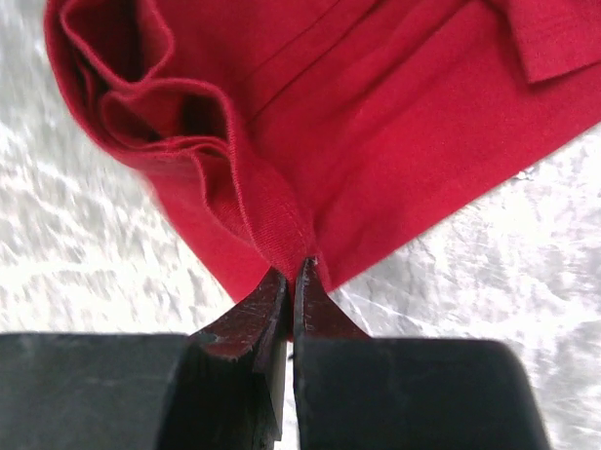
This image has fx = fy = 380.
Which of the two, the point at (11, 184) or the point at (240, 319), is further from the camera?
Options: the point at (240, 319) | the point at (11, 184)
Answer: the point at (11, 184)
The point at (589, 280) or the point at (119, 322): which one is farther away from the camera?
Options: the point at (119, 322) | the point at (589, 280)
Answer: the point at (119, 322)
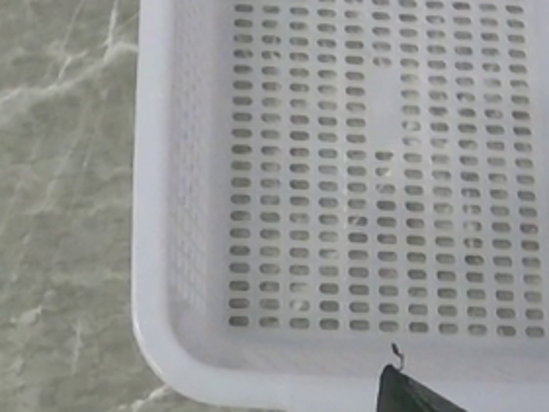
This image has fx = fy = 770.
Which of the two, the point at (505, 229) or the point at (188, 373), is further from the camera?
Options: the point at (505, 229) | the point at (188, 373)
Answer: the point at (505, 229)
